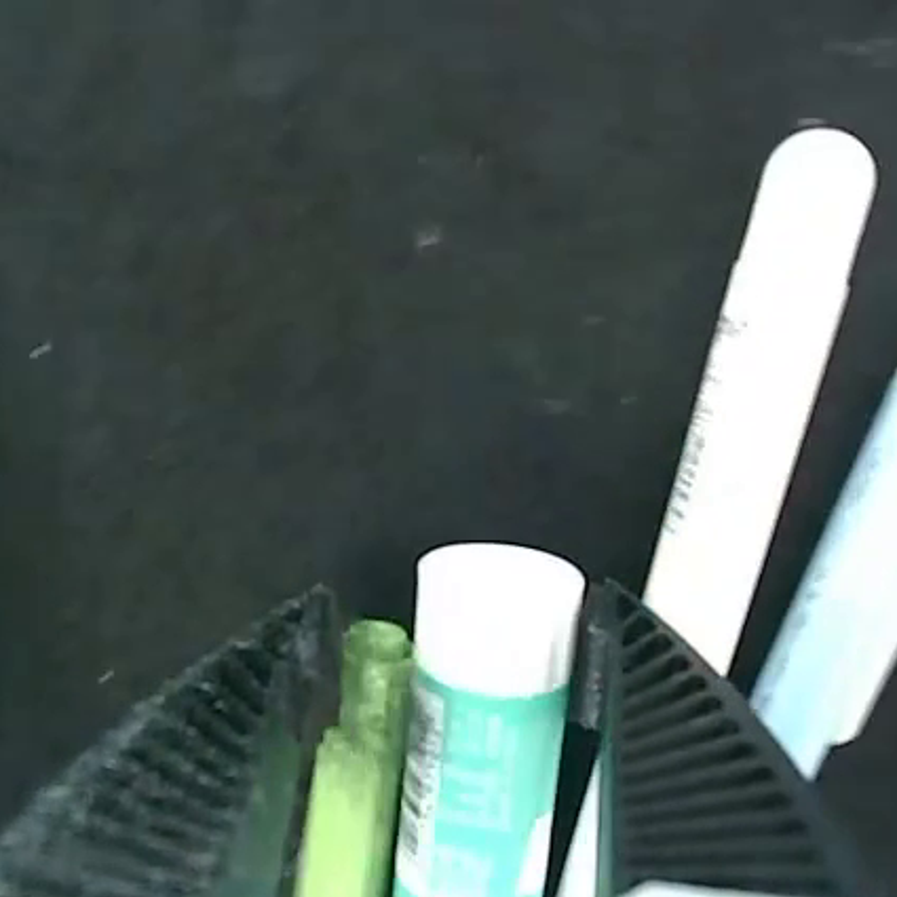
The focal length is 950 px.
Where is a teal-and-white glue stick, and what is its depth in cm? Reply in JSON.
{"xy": [471, 781], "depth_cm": 11.4}
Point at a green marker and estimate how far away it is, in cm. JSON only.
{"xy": [351, 790], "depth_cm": 12.3}
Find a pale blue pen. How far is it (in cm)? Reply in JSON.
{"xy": [885, 549], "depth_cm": 11.7}
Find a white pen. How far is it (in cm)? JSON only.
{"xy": [769, 359], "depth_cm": 11.5}
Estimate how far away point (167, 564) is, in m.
0.129
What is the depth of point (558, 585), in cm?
11.2
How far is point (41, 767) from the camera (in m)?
0.137
